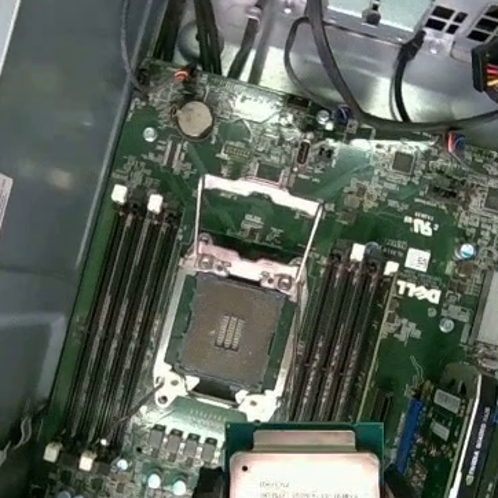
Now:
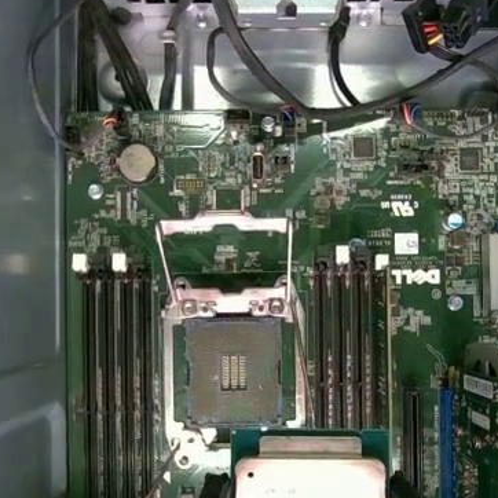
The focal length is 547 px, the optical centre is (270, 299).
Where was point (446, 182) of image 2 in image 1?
[468, 214]
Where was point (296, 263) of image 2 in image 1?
[313, 249]
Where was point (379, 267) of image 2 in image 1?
[387, 273]
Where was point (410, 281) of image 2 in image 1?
[412, 294]
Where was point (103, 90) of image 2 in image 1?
[181, 45]
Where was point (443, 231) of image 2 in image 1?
[454, 258]
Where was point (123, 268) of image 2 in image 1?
[156, 210]
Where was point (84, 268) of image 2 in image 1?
[121, 200]
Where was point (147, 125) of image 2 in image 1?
[213, 88]
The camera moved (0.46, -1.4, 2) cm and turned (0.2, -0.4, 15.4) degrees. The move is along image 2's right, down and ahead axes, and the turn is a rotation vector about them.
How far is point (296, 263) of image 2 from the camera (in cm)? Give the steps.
In image 1: (313, 249)
Lens distortion: small
Corrected for the turn = (313, 249) rotated by (-0.2, 0.4, -15.4) degrees = (302, 241)
Parallax in y = 241 − 263 = -22 px
Pixels from centre = 241 − 299 = -58 px
Depth = (focal length × move down − pixels from centre × move ahead) / parallax = (547 × (-1.4) − (-58) × 2) / (-22) = (-765.8 − (-116)) / (-22) = -649.8 / (-22) = 29.5 cm
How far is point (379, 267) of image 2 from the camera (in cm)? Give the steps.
In image 1: (387, 273)
Lens distortion: small
Corrected for the turn = (387, 273) rotated by (-0.2, 0.4, -15.4) degrees = (380, 244)
Parallax in y = 244 − 267 = -23 px
Pixels from centre = 244 − 299 = -55 px
Depth = (focal length × move down − pixels from centre × move ahead) / parallax = (547 × (-1.4) − (-55) × 2) / (-23) = (-765.8 − (-110)) / (-23) = -655.8 / (-23) = 28.5 cm
